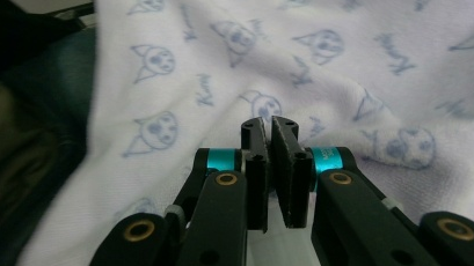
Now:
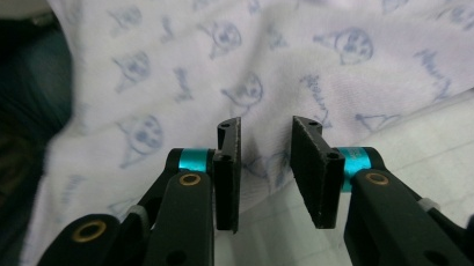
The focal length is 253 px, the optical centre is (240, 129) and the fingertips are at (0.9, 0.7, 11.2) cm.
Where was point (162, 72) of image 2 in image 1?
[185, 70]
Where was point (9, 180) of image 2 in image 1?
[34, 172]
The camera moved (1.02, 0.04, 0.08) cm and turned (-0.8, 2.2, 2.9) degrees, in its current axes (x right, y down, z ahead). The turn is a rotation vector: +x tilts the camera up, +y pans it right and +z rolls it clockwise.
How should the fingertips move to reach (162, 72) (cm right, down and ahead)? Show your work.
In image 1: (185, 70)
Lens distortion: small
Corrected for the turn = (185, 70) rotated by (0.8, -2.2, -2.9) degrees = (171, 69)
Disparity in x = 171 - 162 = 9 px, too small to triangulate
Estimated depth: about 15.3 cm
Right of the camera = (x - centre x) * depth / focal length = (162 - 240) * 15.3 / 253 = -4.7 cm
Down from the camera = (y - centre y) * depth / focal length = (72 - 129) * 15.3 / 253 = -3.4 cm
Offset = (right, down, depth) - fingertips = (-4.7, -3.4, 15.3) - (0.9, 0.7, 11.2) = (-5.6, -4.1, 4.1) cm
If I closed now, would that point be between the fingertips? no
